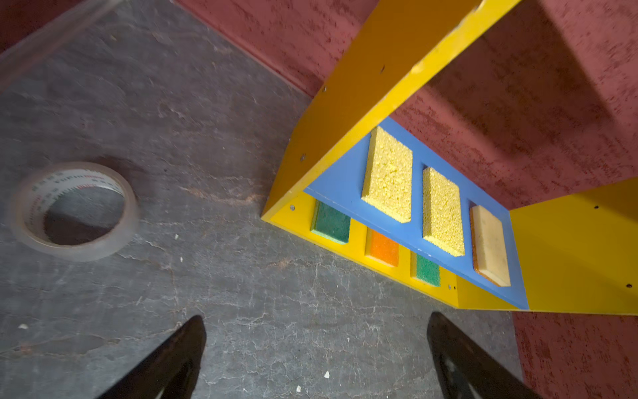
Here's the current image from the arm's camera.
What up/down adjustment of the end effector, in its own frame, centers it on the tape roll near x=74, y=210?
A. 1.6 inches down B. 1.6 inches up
A
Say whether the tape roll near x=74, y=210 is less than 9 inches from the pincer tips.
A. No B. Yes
A
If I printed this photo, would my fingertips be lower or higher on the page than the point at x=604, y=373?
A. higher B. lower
A
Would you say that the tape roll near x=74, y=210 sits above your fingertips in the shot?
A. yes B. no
A
